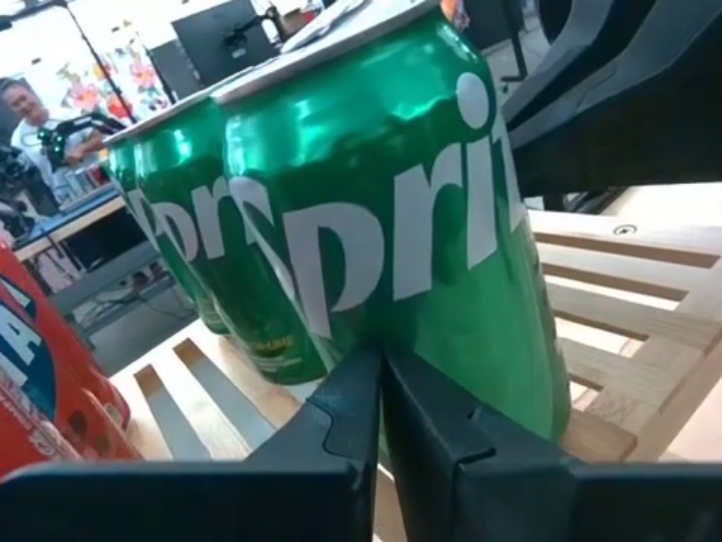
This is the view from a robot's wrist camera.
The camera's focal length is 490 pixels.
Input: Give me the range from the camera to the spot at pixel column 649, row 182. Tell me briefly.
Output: The spot at pixel column 649, row 182 lies at roughly 5.8 in from the camera.
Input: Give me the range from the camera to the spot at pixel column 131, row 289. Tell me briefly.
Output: The spot at pixel column 131, row 289 lies at roughly 111.3 in from the camera.
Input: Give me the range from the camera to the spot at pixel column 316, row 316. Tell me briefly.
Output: The spot at pixel column 316, row 316 lies at roughly 4.3 in from the camera.
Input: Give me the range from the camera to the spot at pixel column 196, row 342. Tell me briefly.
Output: The spot at pixel column 196, row 342 lies at roughly 11.2 in from the camera.
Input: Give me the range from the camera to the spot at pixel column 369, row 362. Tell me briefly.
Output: The spot at pixel column 369, row 362 lies at roughly 3.6 in from the camera.
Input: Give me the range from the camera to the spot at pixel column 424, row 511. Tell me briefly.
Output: The spot at pixel column 424, row 511 lies at roughly 2.9 in from the camera.
